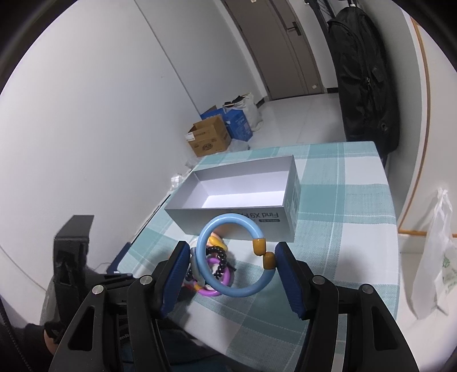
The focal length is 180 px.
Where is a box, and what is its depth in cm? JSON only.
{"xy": [208, 137], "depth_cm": 117.6}
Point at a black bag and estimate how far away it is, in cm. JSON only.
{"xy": [368, 104], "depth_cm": 28.4}
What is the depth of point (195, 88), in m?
1.309
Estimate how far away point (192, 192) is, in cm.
31.2
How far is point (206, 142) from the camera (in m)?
1.208
